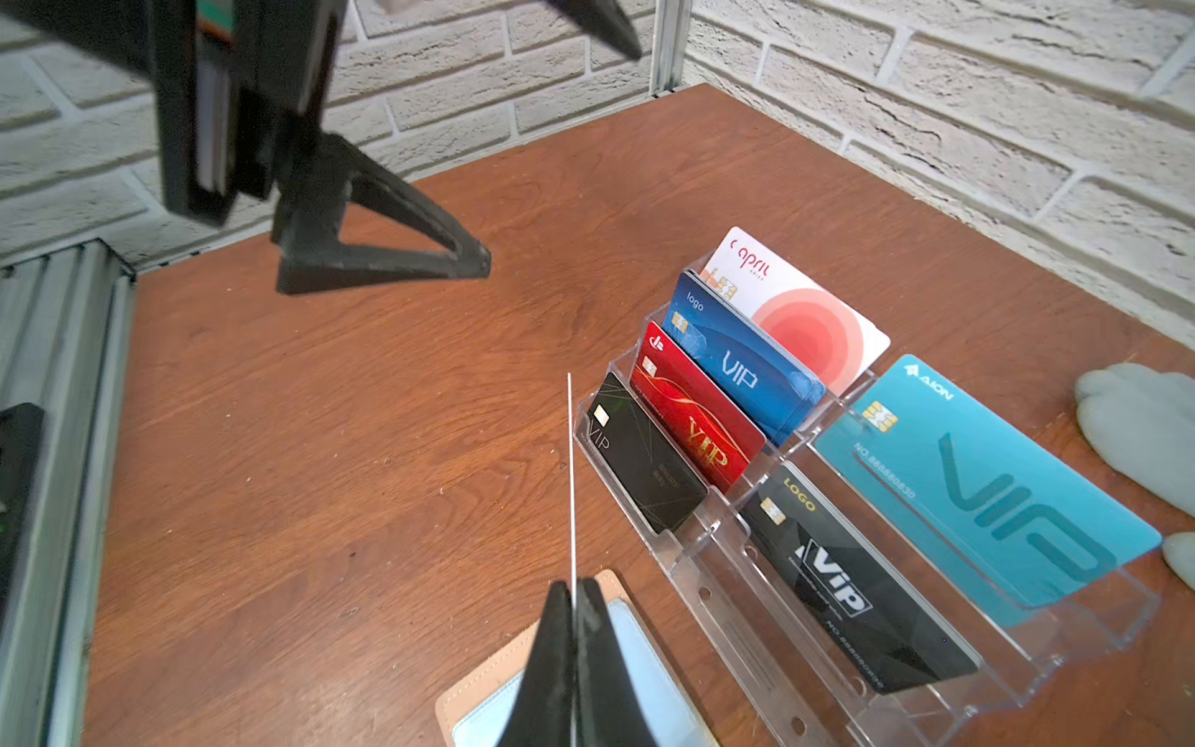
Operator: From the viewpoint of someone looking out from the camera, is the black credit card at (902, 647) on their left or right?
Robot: right
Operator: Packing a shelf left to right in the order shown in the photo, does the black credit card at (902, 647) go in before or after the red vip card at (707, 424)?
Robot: after
